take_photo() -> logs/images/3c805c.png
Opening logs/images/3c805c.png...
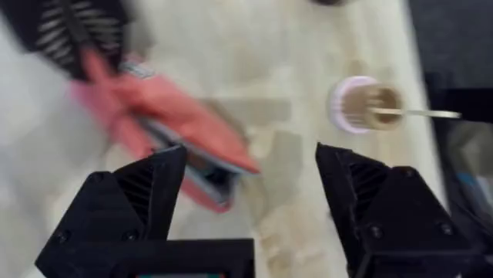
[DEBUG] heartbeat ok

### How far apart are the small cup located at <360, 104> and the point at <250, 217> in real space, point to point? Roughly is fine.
0.21 m

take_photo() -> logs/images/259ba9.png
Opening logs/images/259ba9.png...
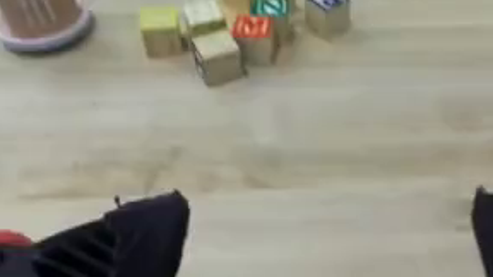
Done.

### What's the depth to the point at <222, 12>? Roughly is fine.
0.53 m

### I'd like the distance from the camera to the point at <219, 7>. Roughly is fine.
0.59 m

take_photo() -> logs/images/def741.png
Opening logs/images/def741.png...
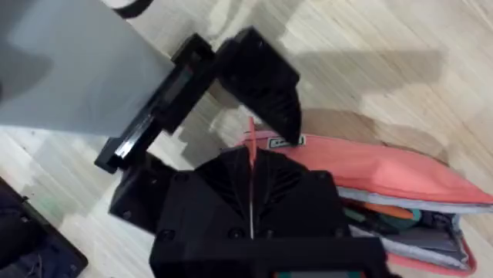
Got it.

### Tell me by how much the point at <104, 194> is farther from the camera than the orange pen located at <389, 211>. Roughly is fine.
0.10 m

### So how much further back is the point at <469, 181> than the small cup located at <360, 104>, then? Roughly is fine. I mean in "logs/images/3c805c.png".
1.12 m

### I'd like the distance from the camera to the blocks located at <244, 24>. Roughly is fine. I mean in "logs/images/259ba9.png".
0.52 m

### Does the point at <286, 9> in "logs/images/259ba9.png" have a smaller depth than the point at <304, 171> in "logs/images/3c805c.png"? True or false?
False

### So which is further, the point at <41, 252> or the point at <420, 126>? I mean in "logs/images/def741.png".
The point at <41, 252>

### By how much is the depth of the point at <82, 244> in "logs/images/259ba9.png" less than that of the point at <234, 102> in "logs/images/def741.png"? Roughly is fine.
0.16 m

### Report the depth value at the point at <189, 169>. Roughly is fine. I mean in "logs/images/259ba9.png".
0.45 m

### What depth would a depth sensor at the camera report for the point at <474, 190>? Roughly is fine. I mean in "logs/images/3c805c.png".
1.48 m

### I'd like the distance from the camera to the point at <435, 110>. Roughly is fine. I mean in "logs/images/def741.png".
0.28 m

